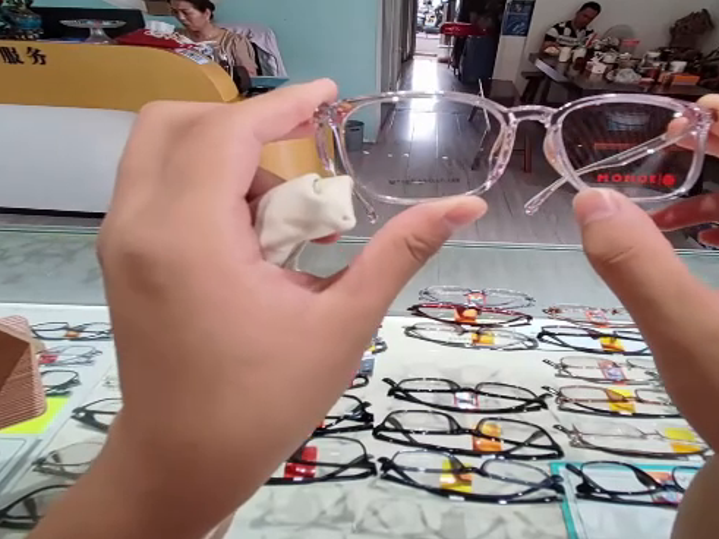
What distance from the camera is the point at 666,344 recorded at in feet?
0.393

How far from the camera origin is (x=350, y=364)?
0.140 meters

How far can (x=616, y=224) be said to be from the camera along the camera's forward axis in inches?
4.96

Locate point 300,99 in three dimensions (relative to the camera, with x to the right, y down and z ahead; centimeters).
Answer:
(-1.7, -6.7, 13.1)

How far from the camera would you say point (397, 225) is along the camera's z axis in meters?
0.138

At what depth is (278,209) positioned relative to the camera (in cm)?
12.5

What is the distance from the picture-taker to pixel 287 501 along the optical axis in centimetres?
59.3

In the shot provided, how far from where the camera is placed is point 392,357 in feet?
2.465

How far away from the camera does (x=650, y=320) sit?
0.121m

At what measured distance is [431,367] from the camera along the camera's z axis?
0.738 m

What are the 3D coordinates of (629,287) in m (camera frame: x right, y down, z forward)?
(0.075, 0.007, 0.121)
